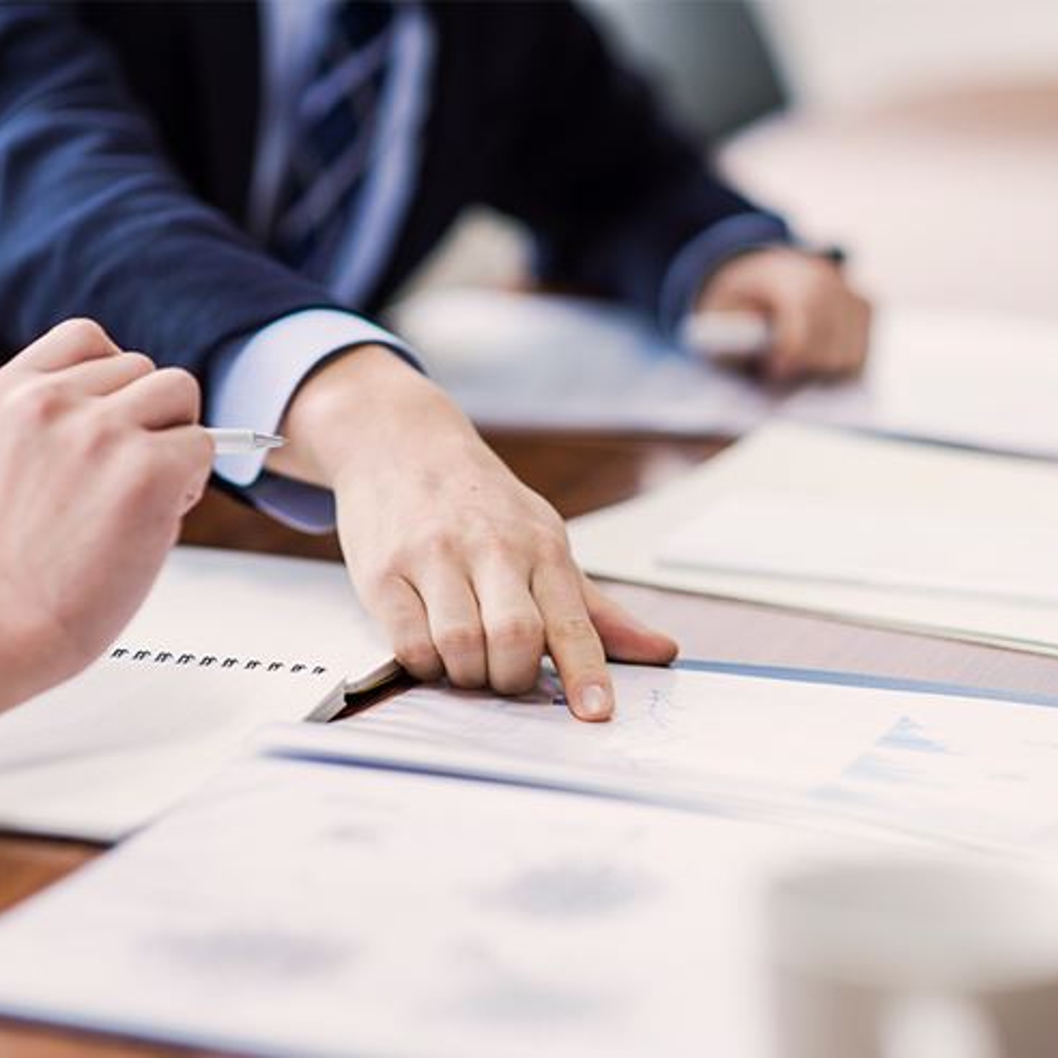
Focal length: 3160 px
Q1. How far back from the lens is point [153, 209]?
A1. Depth: 1.300 meters.

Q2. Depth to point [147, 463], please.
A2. Depth: 1.045 meters.

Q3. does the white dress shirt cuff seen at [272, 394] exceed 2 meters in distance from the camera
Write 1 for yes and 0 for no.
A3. 0

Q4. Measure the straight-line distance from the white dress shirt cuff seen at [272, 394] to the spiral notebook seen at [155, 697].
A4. 0.195 meters

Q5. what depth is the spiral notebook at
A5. I'd say 1.071 meters.

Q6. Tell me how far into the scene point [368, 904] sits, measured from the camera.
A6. Its depth is about 0.904 meters.

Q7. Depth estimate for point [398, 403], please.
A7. It's about 1.208 meters away.

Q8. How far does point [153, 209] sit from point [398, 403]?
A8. About 0.161 meters, straight-line.

